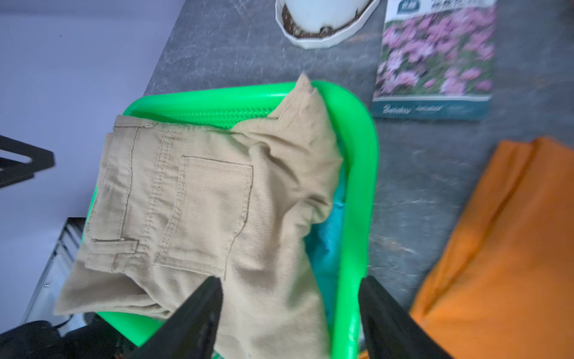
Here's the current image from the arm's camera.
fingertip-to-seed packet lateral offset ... right: 6.7 in
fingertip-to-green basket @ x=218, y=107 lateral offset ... left: 3.2 in
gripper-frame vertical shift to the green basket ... up: 2.0 in
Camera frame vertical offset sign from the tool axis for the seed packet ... up
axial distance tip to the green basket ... 7.1 in
